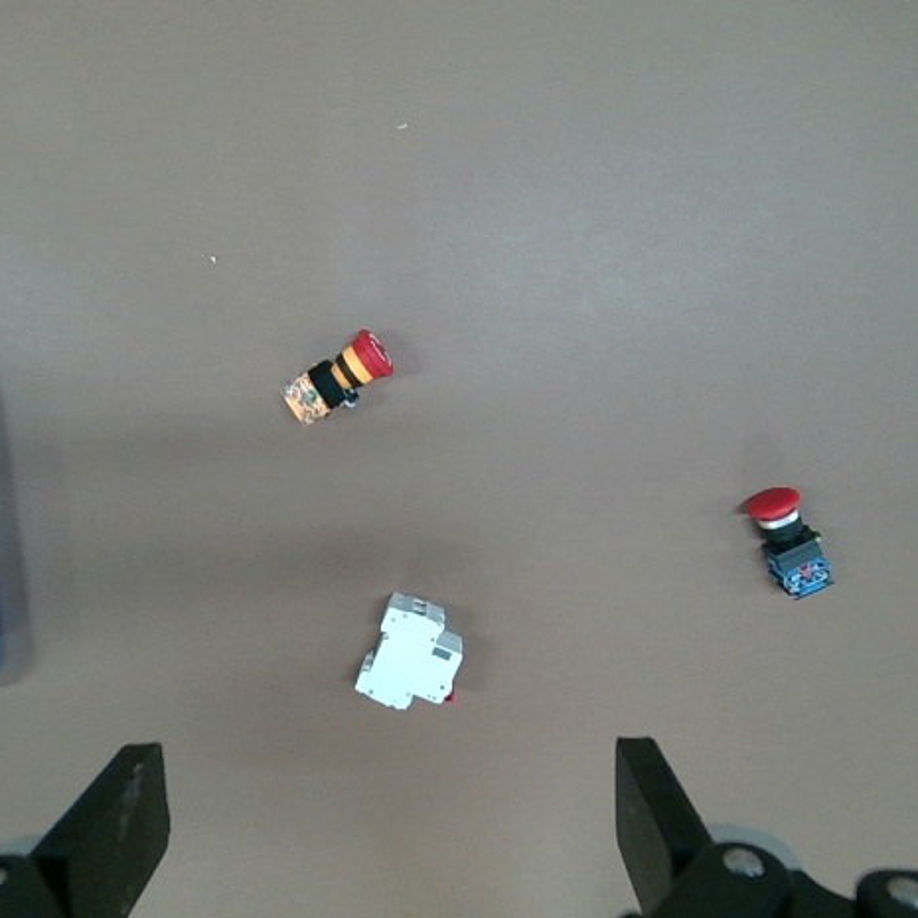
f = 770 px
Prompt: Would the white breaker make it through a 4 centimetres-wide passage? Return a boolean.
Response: false

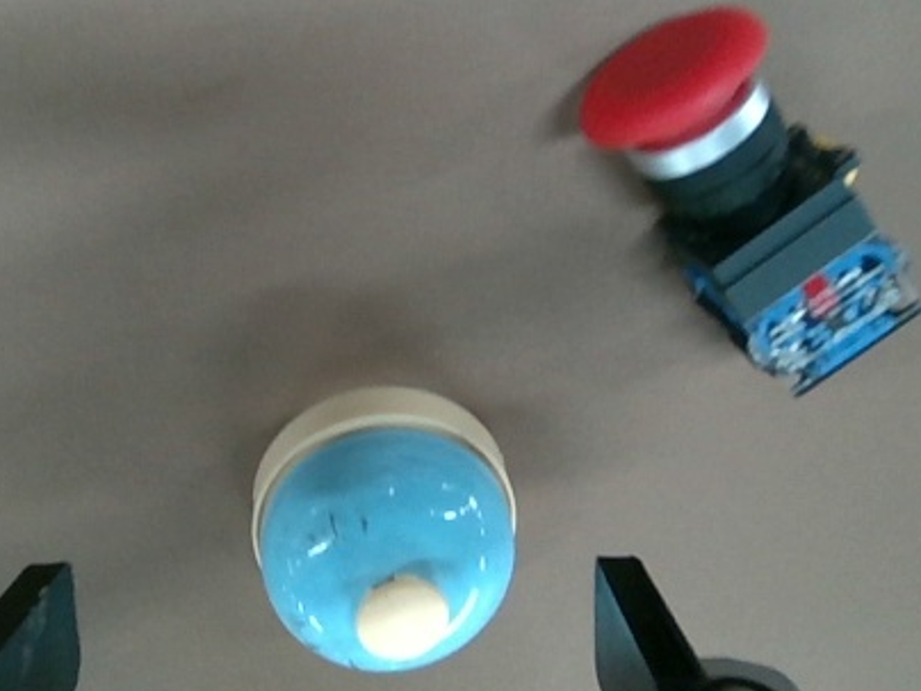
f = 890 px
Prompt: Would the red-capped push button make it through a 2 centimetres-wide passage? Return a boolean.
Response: false

